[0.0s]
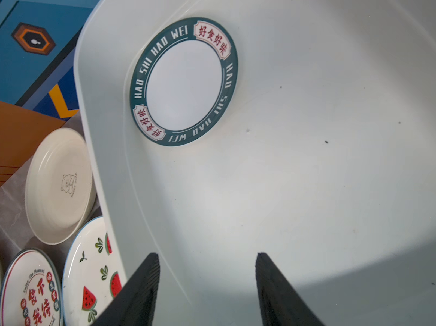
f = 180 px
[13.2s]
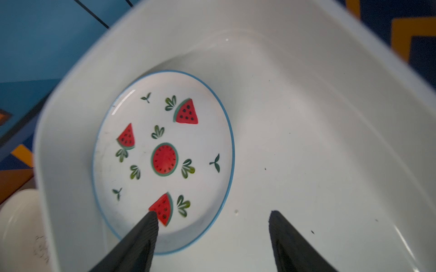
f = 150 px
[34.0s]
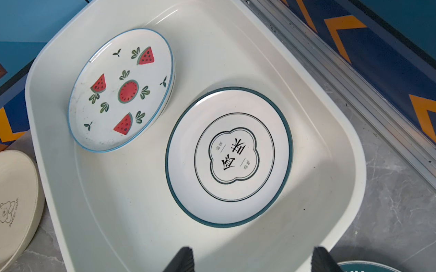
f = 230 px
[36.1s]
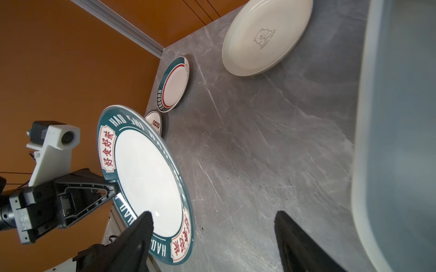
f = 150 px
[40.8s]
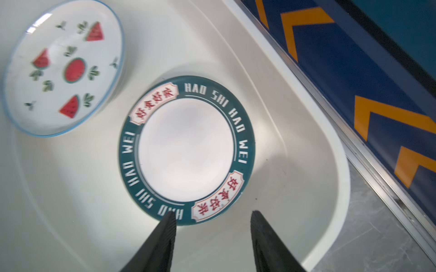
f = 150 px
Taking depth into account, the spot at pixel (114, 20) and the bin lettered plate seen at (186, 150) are 20.6 cm apart.
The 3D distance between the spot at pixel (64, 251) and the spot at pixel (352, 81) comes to 42.9 cm.
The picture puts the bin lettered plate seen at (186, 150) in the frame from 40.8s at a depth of 22.5 cm.
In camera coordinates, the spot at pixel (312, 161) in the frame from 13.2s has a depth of 17.9 cm.
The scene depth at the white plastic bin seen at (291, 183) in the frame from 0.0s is 21.4 cm.
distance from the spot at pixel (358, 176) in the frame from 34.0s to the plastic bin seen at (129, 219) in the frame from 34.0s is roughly 31.8 cm
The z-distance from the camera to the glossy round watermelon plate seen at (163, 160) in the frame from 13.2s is 19.6 cm.
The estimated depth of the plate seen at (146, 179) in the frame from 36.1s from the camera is 18.5 cm.
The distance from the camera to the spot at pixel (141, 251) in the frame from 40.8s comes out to 6.5 cm.
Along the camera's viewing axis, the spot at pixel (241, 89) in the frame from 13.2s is 21.0 cm out.
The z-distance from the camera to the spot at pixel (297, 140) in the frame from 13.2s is 18.5 cm.
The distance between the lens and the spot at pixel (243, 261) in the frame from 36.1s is 26.4 cm.
